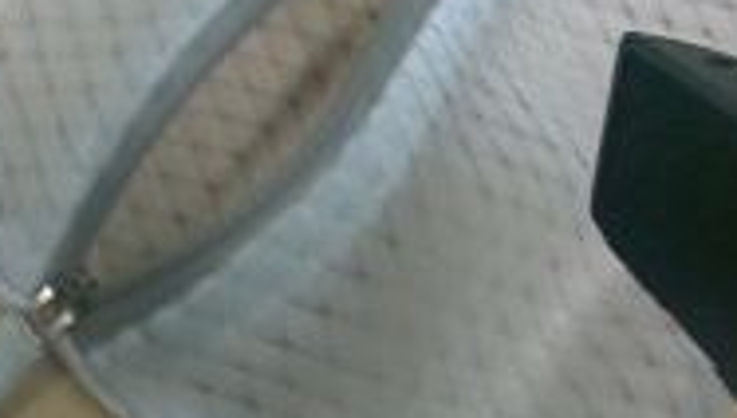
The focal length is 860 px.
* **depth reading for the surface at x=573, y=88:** 15.6 cm
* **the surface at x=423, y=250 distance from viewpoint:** 14.2 cm
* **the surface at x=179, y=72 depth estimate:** 13.8 cm
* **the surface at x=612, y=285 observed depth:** 14.8 cm
